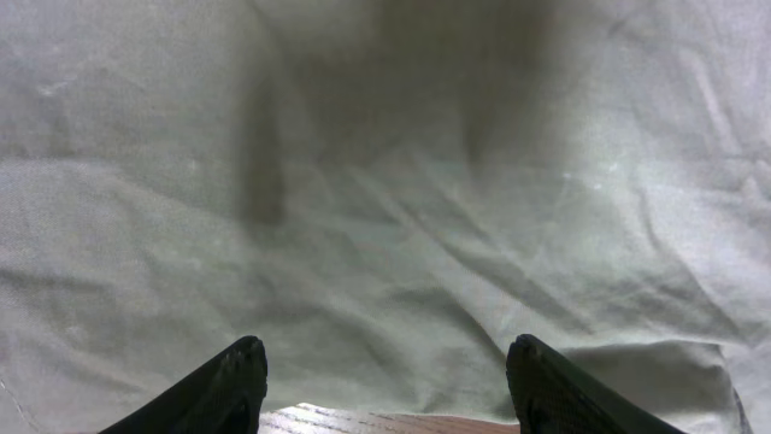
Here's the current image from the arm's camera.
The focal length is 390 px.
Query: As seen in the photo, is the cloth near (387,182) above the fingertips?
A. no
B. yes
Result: B
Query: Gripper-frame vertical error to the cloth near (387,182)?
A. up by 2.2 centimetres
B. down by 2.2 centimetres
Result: A
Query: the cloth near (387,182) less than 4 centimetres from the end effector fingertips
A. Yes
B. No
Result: B
